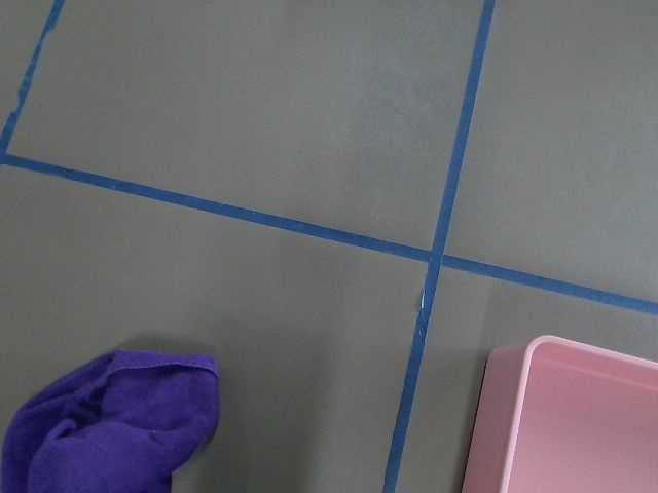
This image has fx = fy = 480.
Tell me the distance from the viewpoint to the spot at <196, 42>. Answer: 44.9 cm
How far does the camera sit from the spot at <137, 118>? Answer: 43.6 cm
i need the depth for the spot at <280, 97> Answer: 43.8 cm
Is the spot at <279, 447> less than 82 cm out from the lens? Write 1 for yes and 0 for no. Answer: 1
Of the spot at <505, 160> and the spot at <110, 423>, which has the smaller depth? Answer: The spot at <110, 423>
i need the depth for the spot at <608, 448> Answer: 37.1 cm
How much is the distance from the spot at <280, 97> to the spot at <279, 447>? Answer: 30.5 cm
